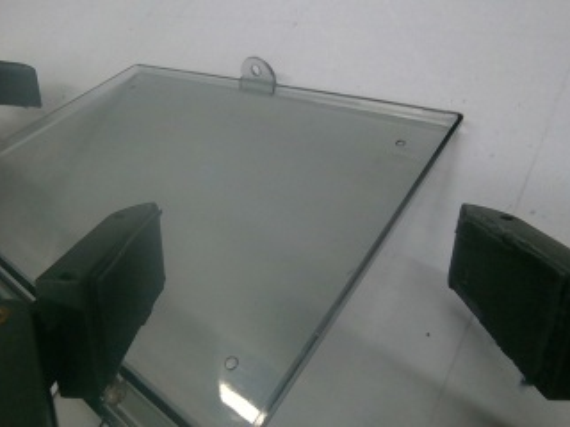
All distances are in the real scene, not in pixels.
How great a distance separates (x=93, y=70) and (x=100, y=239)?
214 mm

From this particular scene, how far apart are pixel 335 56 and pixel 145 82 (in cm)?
11.0

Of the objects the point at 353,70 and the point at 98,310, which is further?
the point at 353,70

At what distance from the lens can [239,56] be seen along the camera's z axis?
0.655 ft

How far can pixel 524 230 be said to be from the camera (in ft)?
0.252

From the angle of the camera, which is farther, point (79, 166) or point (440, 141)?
point (79, 166)

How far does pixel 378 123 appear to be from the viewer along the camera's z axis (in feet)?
0.486

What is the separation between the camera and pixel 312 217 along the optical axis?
0.137 meters

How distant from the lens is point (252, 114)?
174 mm

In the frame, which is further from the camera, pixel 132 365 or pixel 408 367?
pixel 132 365

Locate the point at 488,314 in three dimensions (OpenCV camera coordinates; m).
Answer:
(0.042, 0.021, 0.080)

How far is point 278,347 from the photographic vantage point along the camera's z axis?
11.7 centimetres

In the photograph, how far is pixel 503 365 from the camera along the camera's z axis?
0.320 ft

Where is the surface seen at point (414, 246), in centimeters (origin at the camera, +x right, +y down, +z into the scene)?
(4.0, 1.0, 12.0)

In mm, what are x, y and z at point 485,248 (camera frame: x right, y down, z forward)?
(41, 7, 80)

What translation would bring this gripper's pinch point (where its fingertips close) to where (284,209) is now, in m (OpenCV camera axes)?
(-0.006, -0.008, 0.031)

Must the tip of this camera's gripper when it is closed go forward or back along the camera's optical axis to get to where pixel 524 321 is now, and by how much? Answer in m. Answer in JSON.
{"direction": "back", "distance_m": 0.041}

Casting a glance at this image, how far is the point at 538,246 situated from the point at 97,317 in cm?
7.9

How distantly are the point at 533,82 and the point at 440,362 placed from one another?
0.332 ft

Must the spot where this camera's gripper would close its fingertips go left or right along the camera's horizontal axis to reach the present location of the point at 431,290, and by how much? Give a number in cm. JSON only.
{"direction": "right", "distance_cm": 3.6}

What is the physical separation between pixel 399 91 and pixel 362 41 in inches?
1.49

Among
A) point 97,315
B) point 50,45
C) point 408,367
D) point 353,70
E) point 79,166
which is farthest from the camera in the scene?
point 50,45

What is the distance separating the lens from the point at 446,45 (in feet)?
0.514

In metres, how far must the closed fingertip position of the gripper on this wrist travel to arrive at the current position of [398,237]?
0.031

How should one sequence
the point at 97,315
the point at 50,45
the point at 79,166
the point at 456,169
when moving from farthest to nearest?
the point at 50,45 > the point at 79,166 > the point at 456,169 > the point at 97,315

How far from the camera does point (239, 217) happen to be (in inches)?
5.81

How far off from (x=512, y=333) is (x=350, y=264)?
0.055m
